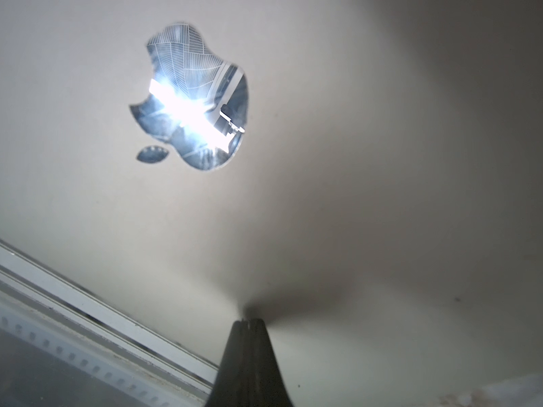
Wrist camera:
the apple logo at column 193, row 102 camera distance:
0.058 meters
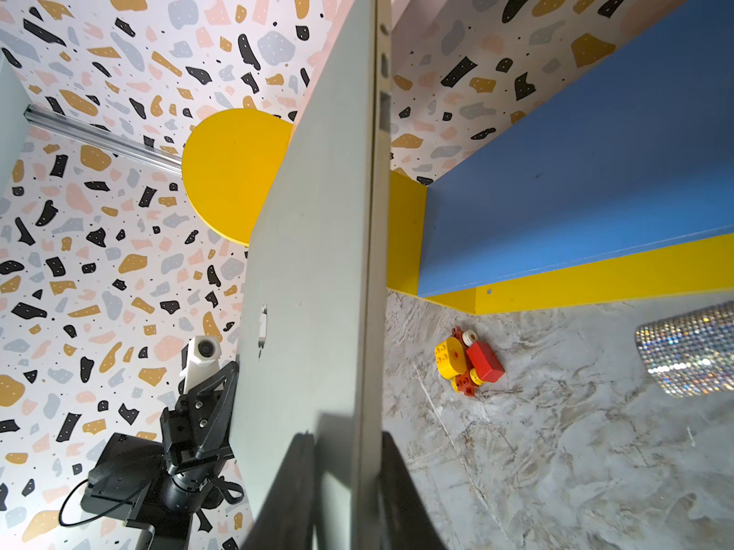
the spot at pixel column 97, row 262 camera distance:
0.666 meters
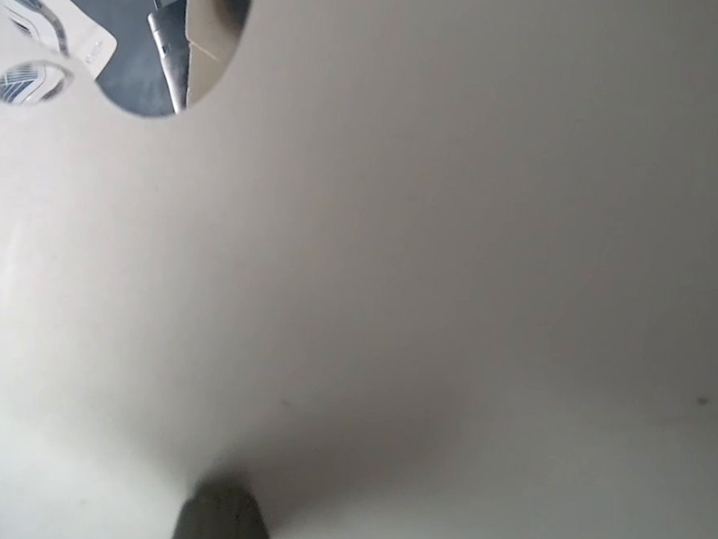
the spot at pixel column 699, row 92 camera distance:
0.089 meters
